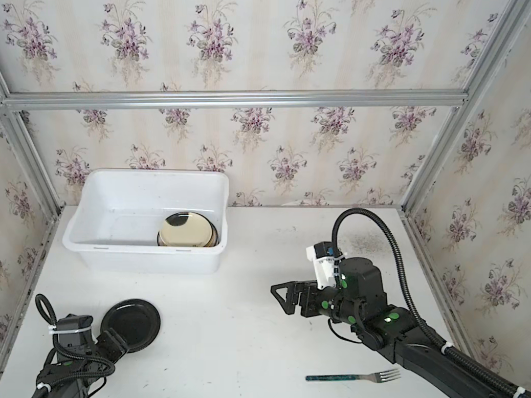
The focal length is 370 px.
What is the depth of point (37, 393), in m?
0.555
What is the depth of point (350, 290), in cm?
64.4
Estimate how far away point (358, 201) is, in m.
1.288
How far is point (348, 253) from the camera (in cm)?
112.1
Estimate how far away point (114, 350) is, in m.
0.801
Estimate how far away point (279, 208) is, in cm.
126.8
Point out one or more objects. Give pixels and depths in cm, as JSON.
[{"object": "cream plate with black patch", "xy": [181, 229], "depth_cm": 110.3}, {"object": "fork with green handle", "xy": [385, 375], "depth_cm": 87.2}, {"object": "white plastic bin", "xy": [113, 226], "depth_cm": 119.0}]
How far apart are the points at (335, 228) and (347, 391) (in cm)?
42.0
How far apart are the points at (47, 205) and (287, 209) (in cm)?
78.8
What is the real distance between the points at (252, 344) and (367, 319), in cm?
36.4
